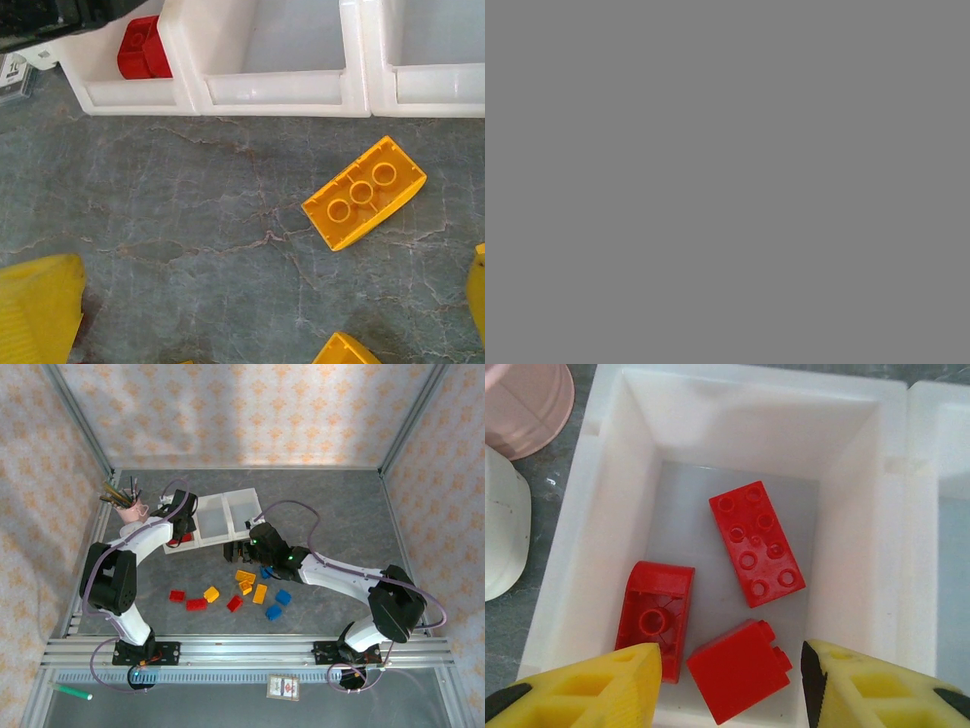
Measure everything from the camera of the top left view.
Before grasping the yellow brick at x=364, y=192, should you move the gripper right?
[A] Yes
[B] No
[A]
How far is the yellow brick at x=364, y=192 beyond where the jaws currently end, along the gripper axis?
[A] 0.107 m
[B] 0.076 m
[A]
